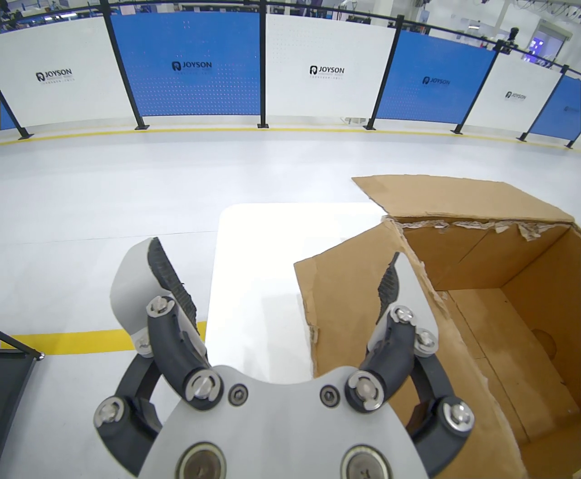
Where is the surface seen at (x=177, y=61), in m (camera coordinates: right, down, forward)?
(-1.007, -1.764, 1.987)

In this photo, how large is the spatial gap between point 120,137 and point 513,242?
9.523ft

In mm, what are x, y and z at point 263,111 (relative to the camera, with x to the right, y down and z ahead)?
(-207, -1523, 2442)

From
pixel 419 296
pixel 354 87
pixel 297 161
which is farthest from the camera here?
pixel 354 87

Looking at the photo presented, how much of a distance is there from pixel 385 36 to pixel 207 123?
2116 millimetres

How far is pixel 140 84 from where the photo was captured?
2056 millimetres

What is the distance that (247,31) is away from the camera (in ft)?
6.301

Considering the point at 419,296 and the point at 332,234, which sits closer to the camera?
the point at 419,296

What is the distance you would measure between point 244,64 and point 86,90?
5.291 feet

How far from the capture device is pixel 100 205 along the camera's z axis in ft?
4.696

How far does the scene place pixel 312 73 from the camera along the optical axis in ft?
7.410

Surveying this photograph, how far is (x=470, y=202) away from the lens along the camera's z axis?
0.871 feet

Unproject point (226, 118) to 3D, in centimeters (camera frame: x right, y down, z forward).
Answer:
(-63.6, -144.3, 243.6)

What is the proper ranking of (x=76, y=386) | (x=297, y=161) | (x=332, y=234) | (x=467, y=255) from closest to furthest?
(x=467, y=255) → (x=332, y=234) → (x=76, y=386) → (x=297, y=161)

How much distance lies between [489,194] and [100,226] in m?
1.740

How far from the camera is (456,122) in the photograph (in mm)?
2910

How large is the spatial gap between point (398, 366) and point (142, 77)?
9.638ft

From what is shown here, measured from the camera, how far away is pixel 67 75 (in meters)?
1.861

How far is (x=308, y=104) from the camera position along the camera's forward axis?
2.478m

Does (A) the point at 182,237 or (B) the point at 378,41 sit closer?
(A) the point at 182,237

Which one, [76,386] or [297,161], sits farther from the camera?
[297,161]

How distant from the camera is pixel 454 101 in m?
2.695

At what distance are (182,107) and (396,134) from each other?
2.571 meters
